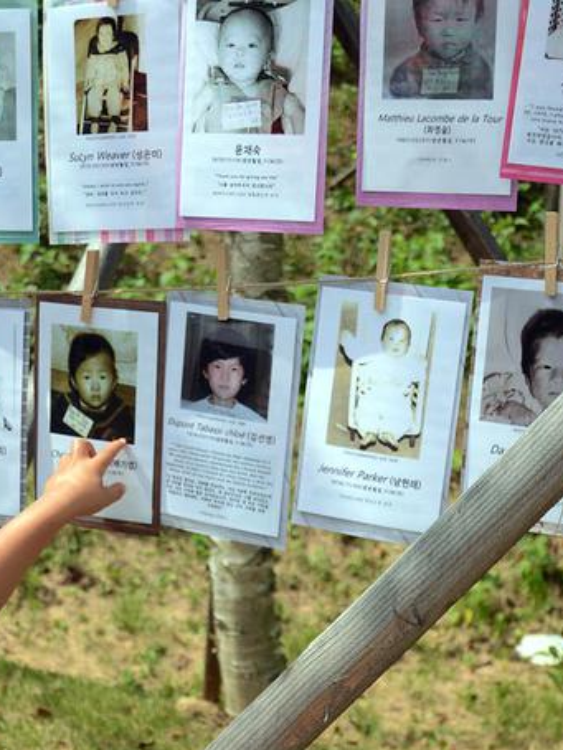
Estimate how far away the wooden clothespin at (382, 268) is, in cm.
236.5
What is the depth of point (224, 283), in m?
2.480
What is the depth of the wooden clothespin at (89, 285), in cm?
260.0
